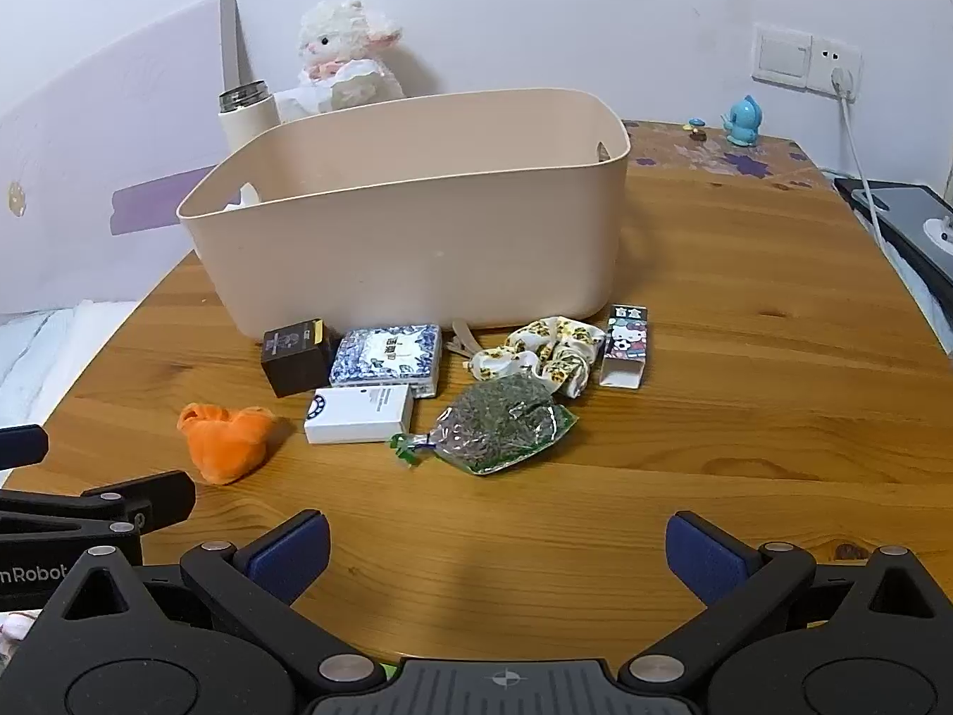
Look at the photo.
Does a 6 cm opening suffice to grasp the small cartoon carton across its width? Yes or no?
Yes.

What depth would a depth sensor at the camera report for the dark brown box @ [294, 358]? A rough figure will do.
Close to 31 cm.

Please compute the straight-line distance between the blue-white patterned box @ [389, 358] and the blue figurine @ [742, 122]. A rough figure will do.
roughly 59 cm

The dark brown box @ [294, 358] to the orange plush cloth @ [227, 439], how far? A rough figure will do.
My estimate is 7 cm.

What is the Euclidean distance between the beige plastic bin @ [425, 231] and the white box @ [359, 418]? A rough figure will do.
About 11 cm apart.

